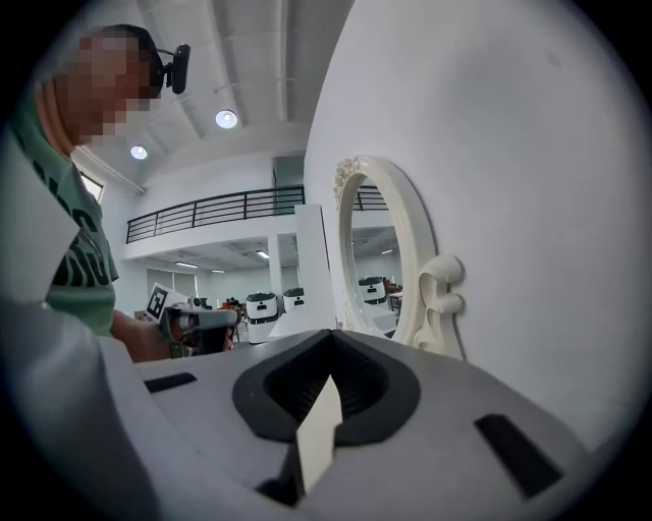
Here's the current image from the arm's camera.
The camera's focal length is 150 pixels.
[request] Quick one: depth of the surface at 294,114?
A) 3.82 metres
B) 6.28 metres
[reply] A) 3.82 metres
[request] Say the depth of the surface at 469,257.
A) 0.31 metres
B) 0.17 metres
[reply] B) 0.17 metres
[request] What's the 3D distance the surface at 408,198 to the surface at 208,194?
A) 9.62 metres
B) 5.14 metres
[reply] B) 5.14 metres
[request] which of the surface at 408,198 and the surface at 195,185 does the camera see from farther away
A) the surface at 195,185
B) the surface at 408,198
[reply] A) the surface at 195,185
[request] the surface at 208,194 vs the surface at 261,332, which is further away
A) the surface at 261,332
B) the surface at 208,194
[reply] B) the surface at 208,194
[request] Need depth of the surface at 302,147 from the camera.
A) 2.21 metres
B) 4.04 metres
[reply] B) 4.04 metres
